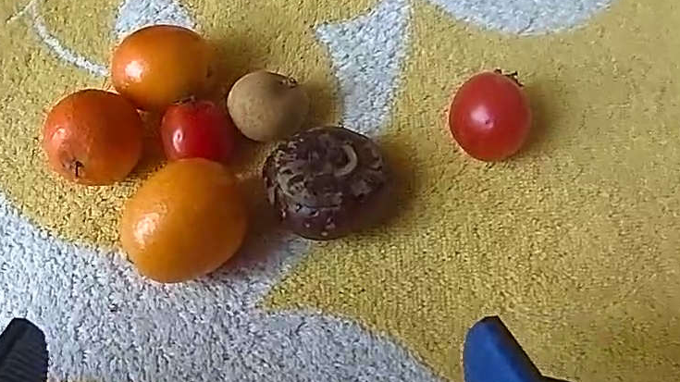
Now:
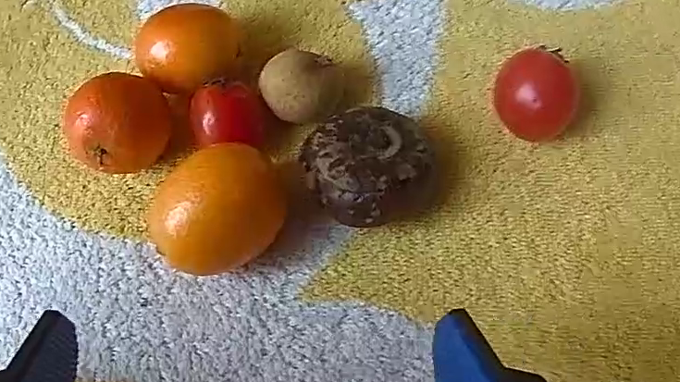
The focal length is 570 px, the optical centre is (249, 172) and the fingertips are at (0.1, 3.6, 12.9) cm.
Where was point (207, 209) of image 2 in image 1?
[173, 220]
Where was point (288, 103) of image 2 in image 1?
[253, 122]
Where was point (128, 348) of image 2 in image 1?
[98, 351]
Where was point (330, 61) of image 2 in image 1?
[295, 82]
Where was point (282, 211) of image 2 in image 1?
[244, 223]
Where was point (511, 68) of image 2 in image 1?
[467, 91]
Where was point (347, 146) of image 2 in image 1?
[306, 163]
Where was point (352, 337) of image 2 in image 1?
[309, 344]
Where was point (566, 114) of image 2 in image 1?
[519, 135]
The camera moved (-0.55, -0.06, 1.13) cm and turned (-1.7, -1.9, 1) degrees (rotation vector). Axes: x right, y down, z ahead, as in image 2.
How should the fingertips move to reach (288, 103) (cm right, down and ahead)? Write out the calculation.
Same point in image 1: (253, 122)
Lens distortion: small
Without the rotation = (253, 122) rotated by (1.7, 1.9, -1) degrees = (271, 105)
Parallax in x = 271 − 288 = -17 px
Pixels from centre = 271 − 249 = 22 px
Depth = (focal length × move right − pixels from centre × move ahead) ÷ parallax = (570 × (-0.55) − 22 × 1.13) ÷ (-17) = (-313.5 − 24.86) ÷ (-17) = -338.36 ÷ (-17) = 19.9 cm
Right of the camera = (x − centre x) × depth ÷ focal length = (288 − 249) × 19.9 ÷ 570 = 1.4 cm
Down from the camera = (y − centre y) × depth ÷ focal length = (103 − 172) × 19.9 ÷ 570 = -2.4 cm
Offset = (right, down, depth) − fingertips = (1.4, -2.4, 19.9) − (0.1, 3.6, 12.9) = (1.3, -6.0, 7.0) cm
If I closed now, would that point be between the fingertips? no
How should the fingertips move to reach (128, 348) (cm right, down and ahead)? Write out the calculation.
Same point in image 1: (98, 351)
Lens distortion: too large to triangulate
Depth ≈ 18.9 cm
Right of the camera ≈ -4.2 cm
Down from the camera ≈ 6.1 cm
Offset = (right, down, depth) − fingertips = (-4.2, 6.1, 18.9) − (0.1, 3.6, 12.9) = (-4.3, 2.5, 6.0) cm
If I closed now, would that point be between the fingertips? no
